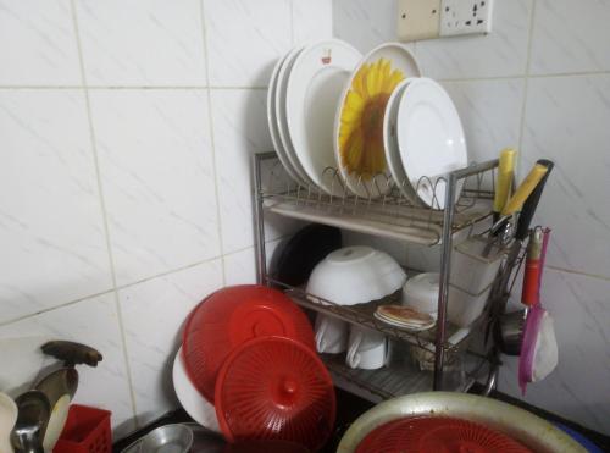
I want to know how far the white bowl near (355, 276) is from the camera. About 107.1 cm from the camera.
How distant is the white bowl near (355, 276) from the knife with black handle near (532, 202)? Best guess: 32.5 cm.
Not the pixel distance, the real one: how far is the red plastic lid near (237, 329) from the plastic container on rack near (471, 279)? Roughly 40.6 cm in a straight line.
Distance of the knife with black handle near (532, 202) from the lens? Roughly 94.4 cm from the viewpoint.
Give the depth of the plate with sunflower print near (369, 119) relative to the camera. Estimated at 102.6 cm.
Any idea how far the plate with sunflower print near (369, 119) is from the surface at (221, 257)? Looks like 38.5 cm.
Along the viewing direction, how far away is the plastic container on rack near (471, 279)? 95.4 cm from the camera.
50 cm — is the white ceramic plate near (319, 108) closer than that to the camera? Write 1 for yes and 0 for no. 0
